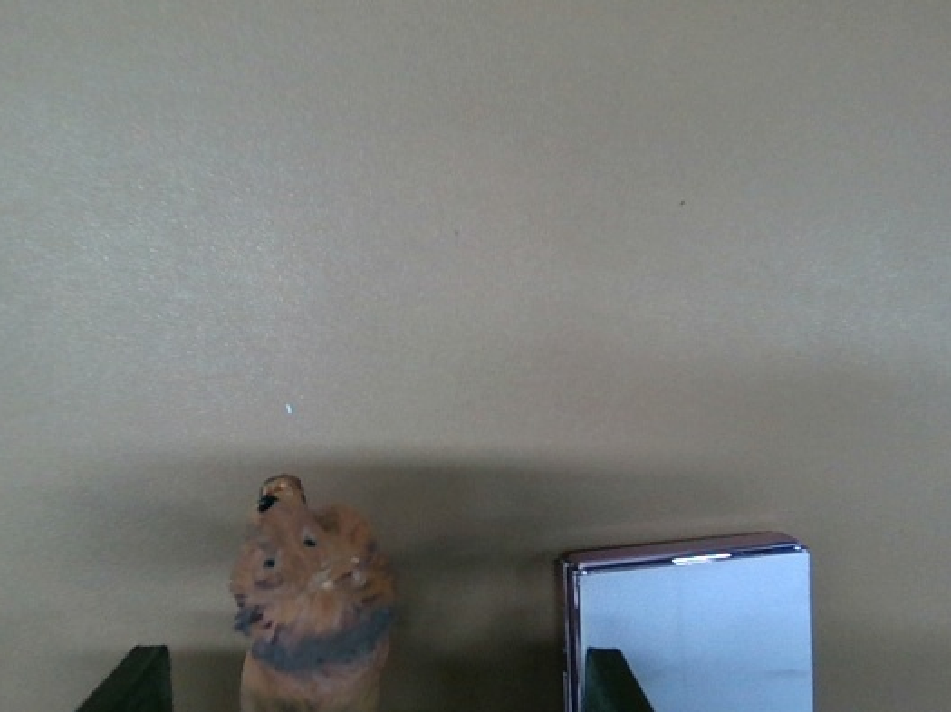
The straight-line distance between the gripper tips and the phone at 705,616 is 10.3 cm.
